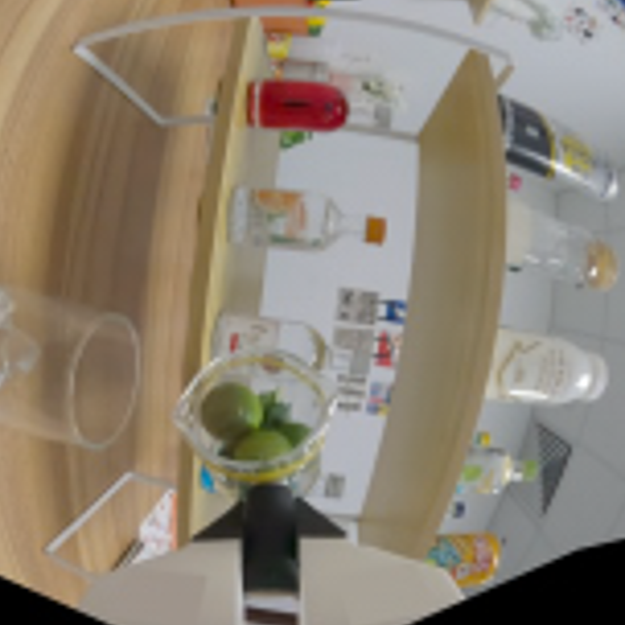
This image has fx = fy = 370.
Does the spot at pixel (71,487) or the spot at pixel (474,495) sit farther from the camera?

spot at pixel (474,495)

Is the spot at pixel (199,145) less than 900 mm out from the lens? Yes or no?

Yes.

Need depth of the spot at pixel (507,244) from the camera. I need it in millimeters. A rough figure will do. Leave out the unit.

212

